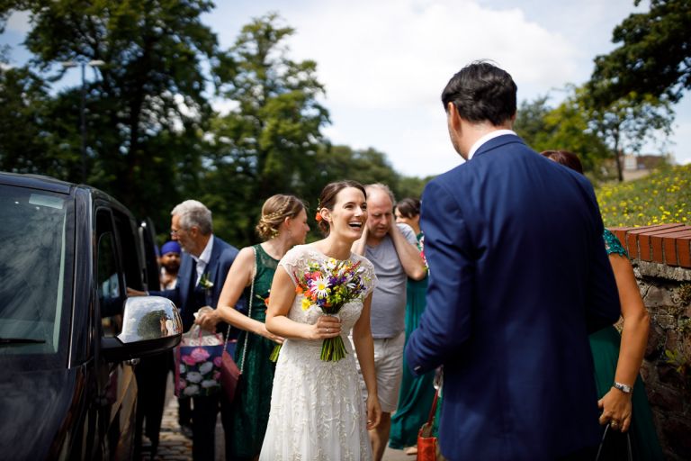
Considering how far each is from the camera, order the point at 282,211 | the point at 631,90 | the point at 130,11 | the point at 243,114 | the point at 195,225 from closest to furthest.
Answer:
the point at 282,211
the point at 195,225
the point at 631,90
the point at 130,11
the point at 243,114

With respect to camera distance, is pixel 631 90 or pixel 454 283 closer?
pixel 454 283

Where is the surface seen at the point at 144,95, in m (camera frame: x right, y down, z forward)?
(-9.55, -6.39, 30.66)

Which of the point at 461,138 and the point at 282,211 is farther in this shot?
the point at 282,211

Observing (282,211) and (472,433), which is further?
(282,211)

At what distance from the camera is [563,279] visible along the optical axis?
2119 mm

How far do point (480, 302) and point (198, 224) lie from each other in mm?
3761

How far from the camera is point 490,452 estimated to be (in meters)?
2.07

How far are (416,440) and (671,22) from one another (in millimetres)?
14299

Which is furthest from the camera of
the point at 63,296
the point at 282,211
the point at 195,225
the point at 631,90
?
the point at 631,90

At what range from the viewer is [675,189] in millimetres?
8398

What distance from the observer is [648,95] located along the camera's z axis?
862 inches

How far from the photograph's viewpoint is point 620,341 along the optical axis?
323cm

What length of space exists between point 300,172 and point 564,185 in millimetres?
38178

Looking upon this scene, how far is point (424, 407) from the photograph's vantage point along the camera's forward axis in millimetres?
6395

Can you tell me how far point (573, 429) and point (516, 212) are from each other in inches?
28.7

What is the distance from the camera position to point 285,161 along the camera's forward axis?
39.3 metres

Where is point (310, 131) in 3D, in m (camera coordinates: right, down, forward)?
(-2.15, -6.16, 40.00)

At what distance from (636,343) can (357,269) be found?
1.44 metres

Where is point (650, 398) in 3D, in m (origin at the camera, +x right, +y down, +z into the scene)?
(1.97, 1.08, 4.16)

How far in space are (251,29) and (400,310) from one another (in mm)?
38894

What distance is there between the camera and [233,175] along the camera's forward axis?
3984 cm

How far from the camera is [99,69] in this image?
29312mm
